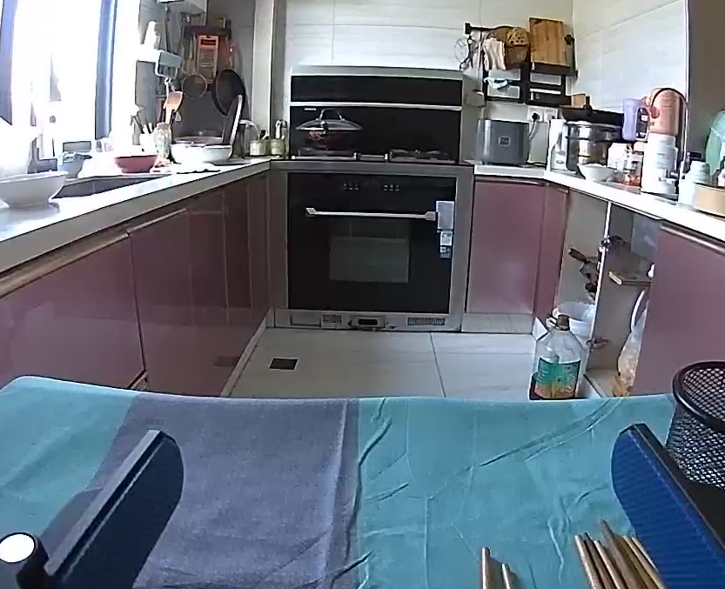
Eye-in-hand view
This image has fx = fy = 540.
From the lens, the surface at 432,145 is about 2.710 m away.
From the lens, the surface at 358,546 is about 0.259 m away.
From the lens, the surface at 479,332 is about 2.597 m away.
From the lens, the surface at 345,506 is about 0.290 m away.
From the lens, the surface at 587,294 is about 1.973 m away.
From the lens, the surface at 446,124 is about 2.705 m away.
